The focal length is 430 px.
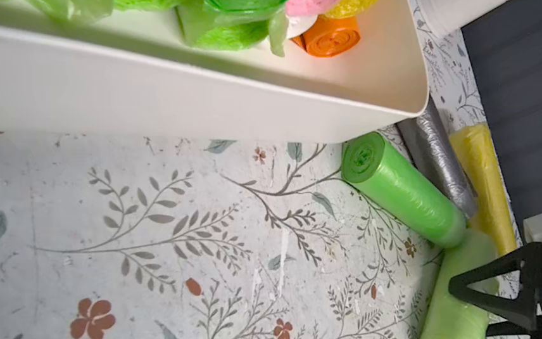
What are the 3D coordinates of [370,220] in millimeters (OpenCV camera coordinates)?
(82, 39, 339)

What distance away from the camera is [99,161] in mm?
205

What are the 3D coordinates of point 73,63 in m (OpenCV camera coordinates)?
(-0.053, -0.026, 0.133)

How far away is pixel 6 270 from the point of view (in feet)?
0.55

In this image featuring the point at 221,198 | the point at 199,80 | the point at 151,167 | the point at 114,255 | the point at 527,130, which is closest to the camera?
the point at 199,80

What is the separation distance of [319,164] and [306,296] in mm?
95

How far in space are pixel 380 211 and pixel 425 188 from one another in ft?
0.14

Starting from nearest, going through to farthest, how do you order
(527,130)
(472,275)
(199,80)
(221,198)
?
(199,80) < (221,198) < (472,275) < (527,130)

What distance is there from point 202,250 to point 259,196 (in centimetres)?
5.4

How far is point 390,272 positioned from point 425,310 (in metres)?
0.06

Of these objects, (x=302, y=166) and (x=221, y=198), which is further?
(x=302, y=166)

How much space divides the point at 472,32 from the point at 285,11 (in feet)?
1.95

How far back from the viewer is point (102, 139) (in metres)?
0.21

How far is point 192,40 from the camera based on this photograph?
25.1 centimetres

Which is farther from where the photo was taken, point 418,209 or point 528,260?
point 418,209

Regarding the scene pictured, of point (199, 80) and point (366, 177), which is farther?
point (366, 177)

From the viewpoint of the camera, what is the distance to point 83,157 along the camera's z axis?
20.1 cm

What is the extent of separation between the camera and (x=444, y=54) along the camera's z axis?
59.6cm

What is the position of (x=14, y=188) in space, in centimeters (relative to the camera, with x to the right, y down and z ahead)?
(-9.4, 0.8, 17.9)

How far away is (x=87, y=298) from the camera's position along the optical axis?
0.594 ft

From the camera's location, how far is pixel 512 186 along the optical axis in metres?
0.67

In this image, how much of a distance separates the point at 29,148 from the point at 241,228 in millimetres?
104

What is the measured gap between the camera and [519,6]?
665mm
